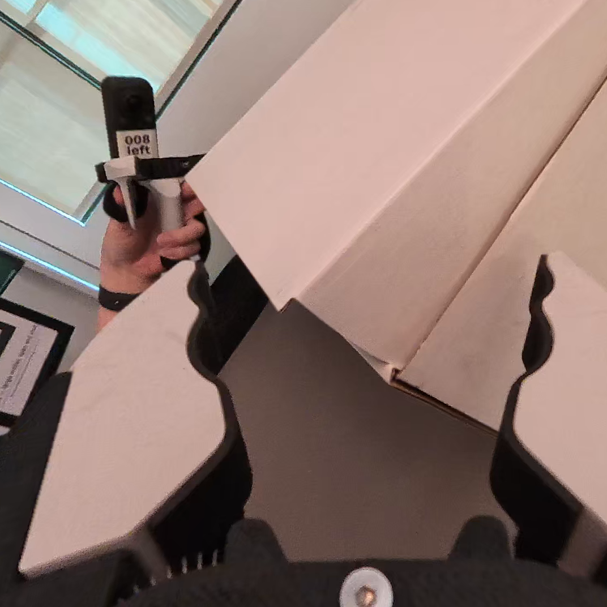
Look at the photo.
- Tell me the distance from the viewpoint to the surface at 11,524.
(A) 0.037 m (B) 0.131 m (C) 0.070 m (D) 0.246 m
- C
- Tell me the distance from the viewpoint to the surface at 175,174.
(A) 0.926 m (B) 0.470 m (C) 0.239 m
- B
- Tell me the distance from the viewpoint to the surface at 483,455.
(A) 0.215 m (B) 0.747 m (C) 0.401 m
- A
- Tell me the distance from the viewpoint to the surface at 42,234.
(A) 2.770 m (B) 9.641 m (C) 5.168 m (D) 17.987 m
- A
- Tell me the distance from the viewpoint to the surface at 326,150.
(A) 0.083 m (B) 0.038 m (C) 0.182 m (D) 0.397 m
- C
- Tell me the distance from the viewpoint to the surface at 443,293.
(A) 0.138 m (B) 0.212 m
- A
